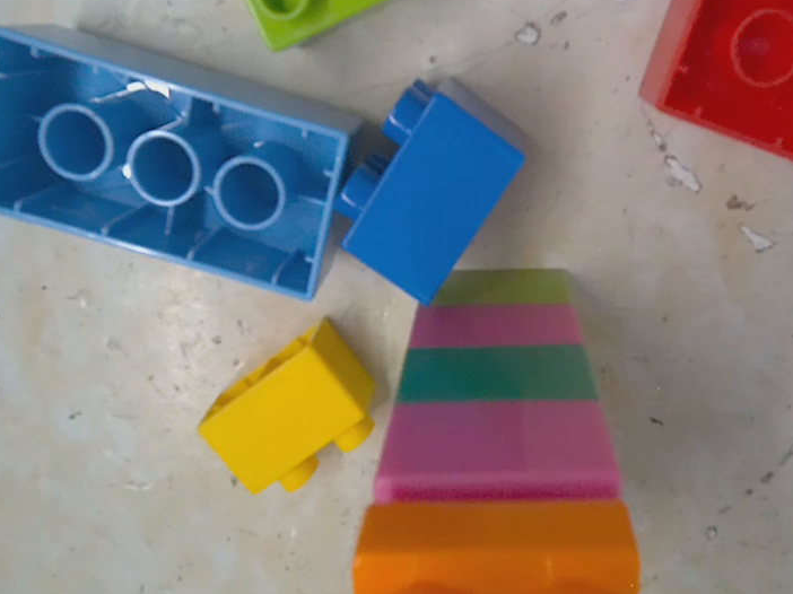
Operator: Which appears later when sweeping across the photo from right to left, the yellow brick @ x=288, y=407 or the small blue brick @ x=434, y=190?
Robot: the yellow brick
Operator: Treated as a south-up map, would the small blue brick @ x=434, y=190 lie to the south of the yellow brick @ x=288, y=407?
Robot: yes
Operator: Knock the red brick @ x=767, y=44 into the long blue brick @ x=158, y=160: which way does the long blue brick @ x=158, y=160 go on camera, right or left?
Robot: left
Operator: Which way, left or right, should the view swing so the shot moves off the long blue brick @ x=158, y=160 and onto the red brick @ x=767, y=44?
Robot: right
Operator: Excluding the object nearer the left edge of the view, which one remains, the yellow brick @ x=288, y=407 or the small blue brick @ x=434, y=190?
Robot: the small blue brick
